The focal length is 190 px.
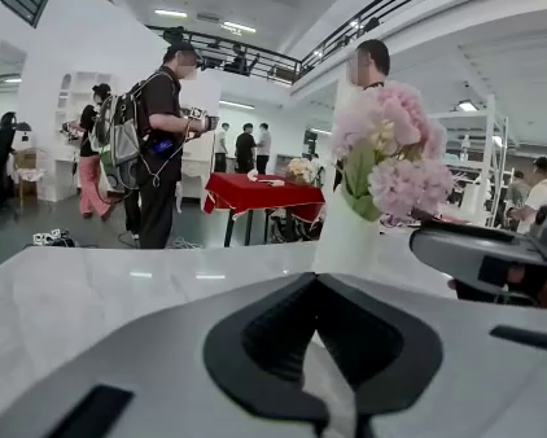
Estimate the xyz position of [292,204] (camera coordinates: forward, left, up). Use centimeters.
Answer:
(147.3, -13.9, 11.1)

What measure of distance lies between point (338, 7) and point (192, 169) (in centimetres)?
487.9

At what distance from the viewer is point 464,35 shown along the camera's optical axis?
697 millimetres

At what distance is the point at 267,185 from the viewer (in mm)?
1406

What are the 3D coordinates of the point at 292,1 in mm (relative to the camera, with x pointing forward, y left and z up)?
(3598, -187, 6239)

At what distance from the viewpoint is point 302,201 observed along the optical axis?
152.5 cm

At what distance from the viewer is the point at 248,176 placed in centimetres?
169.1

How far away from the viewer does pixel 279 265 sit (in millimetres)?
435

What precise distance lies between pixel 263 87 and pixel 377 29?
313.8 centimetres

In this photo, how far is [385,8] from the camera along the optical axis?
151.1 centimetres

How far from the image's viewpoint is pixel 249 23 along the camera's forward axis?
479.2 cm

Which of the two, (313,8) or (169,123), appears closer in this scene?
(169,123)

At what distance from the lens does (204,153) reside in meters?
2.936

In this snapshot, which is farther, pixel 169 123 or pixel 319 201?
pixel 319 201

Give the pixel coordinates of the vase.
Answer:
[344, 235]

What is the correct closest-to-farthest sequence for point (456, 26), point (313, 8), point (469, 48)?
point (456, 26), point (469, 48), point (313, 8)

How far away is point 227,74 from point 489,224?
520.4cm

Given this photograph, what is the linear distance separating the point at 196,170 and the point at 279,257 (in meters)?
2.919
